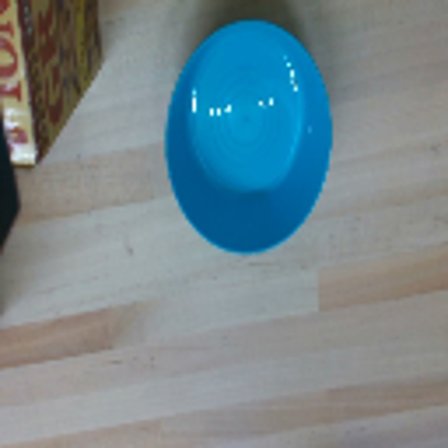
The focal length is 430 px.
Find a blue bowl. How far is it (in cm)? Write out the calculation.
Location: (250, 131)
Endpoints: (166, 138), (330, 138)
Span in pixels = 330 - 166 = 164 px
Actual span ≈ 11.8 cm
Depth = focal length · actual span / span in pixels = 430 · 11.8 / 164 = 30.9 cm
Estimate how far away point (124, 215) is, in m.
0.350
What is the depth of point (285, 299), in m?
0.387
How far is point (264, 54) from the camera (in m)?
0.308
